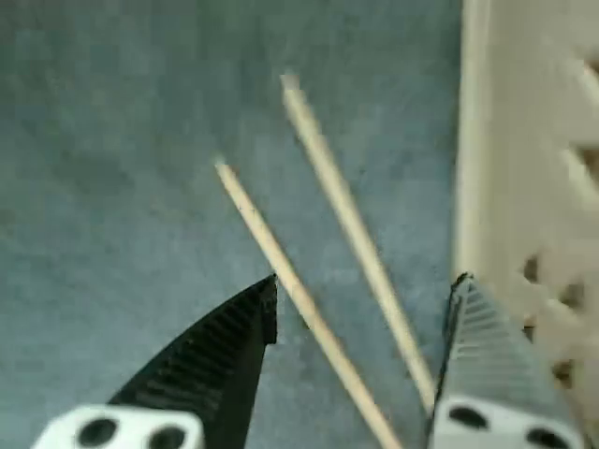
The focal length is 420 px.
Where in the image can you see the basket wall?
[533,140]

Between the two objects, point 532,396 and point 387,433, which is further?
point 387,433

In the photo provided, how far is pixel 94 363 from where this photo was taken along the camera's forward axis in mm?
146

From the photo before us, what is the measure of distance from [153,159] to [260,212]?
3.7cm

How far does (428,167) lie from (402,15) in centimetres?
4.1

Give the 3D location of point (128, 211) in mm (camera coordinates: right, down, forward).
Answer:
(-53, -4, 133)

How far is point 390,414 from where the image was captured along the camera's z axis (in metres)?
0.136

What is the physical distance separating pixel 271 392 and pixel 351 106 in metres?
0.094

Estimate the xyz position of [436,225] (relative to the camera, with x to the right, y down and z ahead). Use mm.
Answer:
(40, 0, 121)

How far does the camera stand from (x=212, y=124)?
0.125 metres

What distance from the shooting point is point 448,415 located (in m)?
0.073

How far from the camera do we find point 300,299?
13.1 cm

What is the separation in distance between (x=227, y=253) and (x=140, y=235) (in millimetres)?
29

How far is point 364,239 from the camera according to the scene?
4.93 inches

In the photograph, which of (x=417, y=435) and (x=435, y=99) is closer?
(x=435, y=99)

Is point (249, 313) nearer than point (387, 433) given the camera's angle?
Yes

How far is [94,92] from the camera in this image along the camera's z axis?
128mm

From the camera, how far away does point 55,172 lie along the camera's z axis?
134mm
